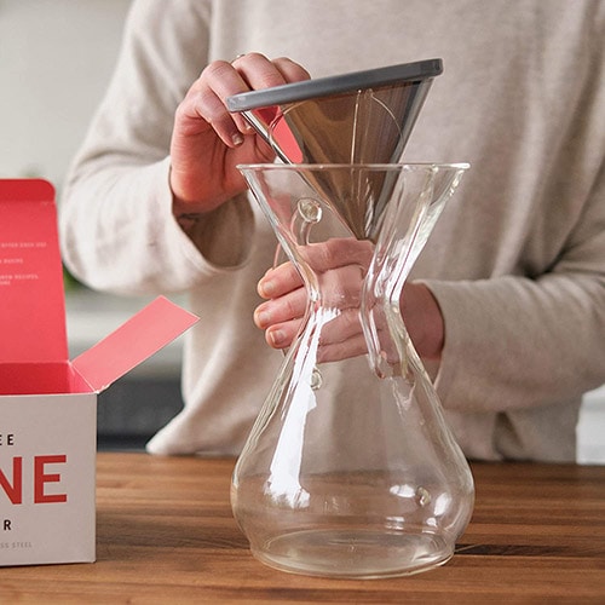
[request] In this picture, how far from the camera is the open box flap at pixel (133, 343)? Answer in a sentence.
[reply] The open box flap at pixel (133, 343) sits 103.1 cm from the camera.
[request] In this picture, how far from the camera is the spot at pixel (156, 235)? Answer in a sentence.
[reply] The spot at pixel (156, 235) sits 140.2 cm from the camera.
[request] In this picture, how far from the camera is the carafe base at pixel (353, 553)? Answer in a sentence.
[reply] The carafe base at pixel (353, 553) sits 95.6 cm from the camera.
